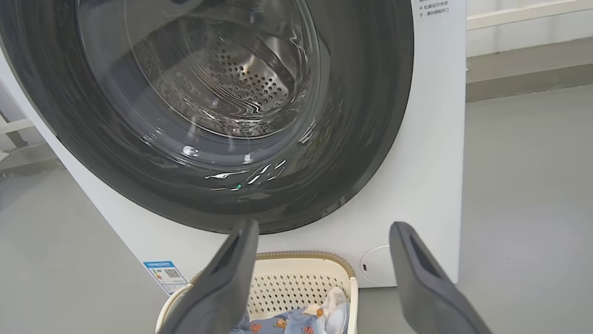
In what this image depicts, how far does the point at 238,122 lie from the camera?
485 millimetres

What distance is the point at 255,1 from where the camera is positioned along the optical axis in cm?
38.0

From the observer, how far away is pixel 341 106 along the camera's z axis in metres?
0.371

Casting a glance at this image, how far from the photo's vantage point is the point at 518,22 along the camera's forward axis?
1079 mm

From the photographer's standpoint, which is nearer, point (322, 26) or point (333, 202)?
point (322, 26)

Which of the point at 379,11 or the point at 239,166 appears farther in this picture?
the point at 239,166

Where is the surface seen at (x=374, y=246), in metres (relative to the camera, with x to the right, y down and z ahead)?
(0.120, 0.123, 0.511)

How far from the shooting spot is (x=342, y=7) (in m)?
0.312

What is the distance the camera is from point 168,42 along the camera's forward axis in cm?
43.7

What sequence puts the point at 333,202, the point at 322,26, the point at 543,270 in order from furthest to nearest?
the point at 543,270
the point at 333,202
the point at 322,26

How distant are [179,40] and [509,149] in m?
0.781

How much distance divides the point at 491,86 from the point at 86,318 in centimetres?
123.1

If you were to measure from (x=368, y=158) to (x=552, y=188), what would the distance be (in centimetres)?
53.7

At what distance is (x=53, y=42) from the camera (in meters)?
0.400

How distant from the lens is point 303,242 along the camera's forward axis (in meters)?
0.531

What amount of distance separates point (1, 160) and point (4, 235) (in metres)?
0.633

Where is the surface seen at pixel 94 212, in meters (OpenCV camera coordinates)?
(-0.653, 0.148, 1.106)

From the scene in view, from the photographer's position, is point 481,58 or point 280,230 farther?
point 481,58

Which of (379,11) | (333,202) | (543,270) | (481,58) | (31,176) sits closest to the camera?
(379,11)

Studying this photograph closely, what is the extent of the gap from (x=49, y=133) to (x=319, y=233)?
16.45 inches

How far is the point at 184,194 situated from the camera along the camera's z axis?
479 millimetres

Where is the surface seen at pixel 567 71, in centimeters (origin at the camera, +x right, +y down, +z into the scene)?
(81.0, -28.7, 95.3)

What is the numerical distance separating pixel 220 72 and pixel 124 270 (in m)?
0.606
